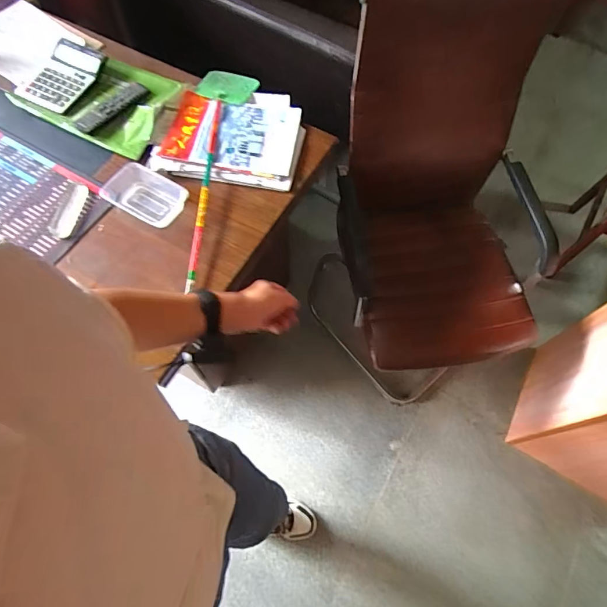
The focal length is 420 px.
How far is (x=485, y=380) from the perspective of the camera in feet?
4.748

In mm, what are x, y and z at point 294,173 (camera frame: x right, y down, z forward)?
(-21, -296, 944)

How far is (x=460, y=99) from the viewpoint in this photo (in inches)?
39.65

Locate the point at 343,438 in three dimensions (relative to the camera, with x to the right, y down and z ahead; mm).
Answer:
(135, 451, 1401)

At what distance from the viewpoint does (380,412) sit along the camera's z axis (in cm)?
143.4

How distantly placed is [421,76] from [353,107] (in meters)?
0.168

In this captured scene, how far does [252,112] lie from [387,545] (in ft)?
4.211

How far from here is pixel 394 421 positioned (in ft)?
4.660

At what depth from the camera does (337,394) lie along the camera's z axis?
145.5 centimetres

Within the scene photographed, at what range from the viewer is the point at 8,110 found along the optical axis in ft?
3.370

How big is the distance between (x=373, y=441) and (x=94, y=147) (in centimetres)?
117.6

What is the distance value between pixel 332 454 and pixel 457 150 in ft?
3.306

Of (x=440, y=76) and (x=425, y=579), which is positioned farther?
(x=425, y=579)

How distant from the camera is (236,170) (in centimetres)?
93.7

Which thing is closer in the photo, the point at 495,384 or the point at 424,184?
the point at 424,184

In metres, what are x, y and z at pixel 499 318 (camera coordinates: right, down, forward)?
(0.523, 0.040, 1.104)

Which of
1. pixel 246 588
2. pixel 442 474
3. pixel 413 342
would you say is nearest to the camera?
pixel 413 342

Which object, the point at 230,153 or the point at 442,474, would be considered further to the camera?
the point at 442,474

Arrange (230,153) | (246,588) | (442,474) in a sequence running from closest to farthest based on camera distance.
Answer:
(230,153) → (246,588) → (442,474)

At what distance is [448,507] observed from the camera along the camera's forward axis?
4.256 feet

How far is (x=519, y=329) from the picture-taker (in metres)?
1.093

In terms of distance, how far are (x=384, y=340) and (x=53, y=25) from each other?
1278mm

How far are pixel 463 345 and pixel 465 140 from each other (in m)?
0.551
